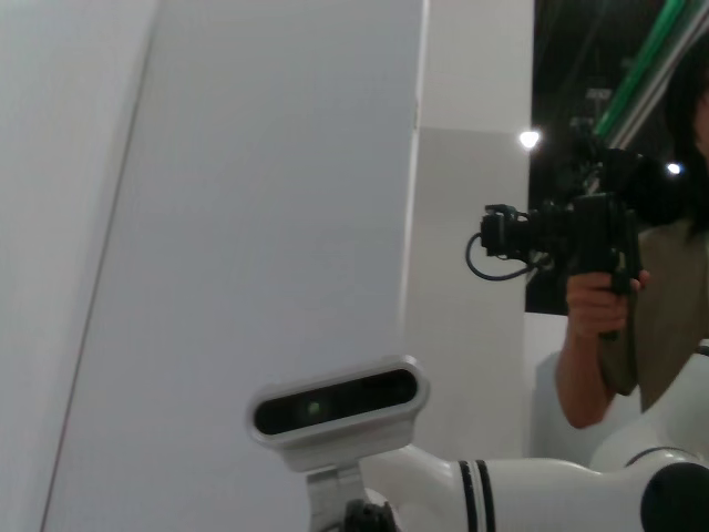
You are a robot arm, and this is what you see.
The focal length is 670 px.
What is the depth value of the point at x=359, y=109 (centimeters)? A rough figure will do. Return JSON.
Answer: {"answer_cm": 89}
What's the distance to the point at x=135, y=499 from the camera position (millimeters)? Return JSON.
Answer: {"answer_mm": 736}
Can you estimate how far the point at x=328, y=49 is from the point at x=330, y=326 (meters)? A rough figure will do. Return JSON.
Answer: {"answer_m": 0.39}
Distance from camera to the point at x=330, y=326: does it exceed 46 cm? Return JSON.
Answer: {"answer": true}
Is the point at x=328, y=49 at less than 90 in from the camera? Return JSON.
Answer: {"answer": true}
